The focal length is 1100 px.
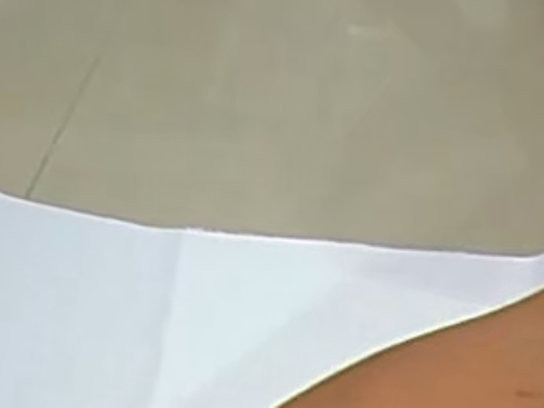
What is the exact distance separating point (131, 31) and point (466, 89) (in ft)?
0.927

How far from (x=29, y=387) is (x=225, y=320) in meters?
0.113

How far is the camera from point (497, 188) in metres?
0.891

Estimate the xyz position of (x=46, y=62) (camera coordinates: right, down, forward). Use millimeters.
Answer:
(-179, -113, 875)

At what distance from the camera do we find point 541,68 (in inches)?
34.66

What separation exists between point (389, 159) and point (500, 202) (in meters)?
0.096

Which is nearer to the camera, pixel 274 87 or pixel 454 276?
pixel 454 276

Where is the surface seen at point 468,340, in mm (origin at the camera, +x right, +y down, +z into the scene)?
(50, 35, 282)

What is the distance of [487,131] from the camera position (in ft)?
2.911

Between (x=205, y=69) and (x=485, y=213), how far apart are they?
25.8 cm

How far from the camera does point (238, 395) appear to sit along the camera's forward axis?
1.855ft

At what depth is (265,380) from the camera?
0.576m

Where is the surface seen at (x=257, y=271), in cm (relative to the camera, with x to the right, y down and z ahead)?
(-0.8, 3.9, 63.6)

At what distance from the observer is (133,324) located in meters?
0.599

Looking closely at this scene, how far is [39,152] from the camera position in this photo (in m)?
0.830

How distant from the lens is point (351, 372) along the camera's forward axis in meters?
0.291

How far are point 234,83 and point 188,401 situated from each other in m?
0.413

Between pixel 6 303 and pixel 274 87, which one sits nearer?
pixel 6 303

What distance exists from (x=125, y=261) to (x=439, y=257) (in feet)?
0.604

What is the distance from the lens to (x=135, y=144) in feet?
2.925
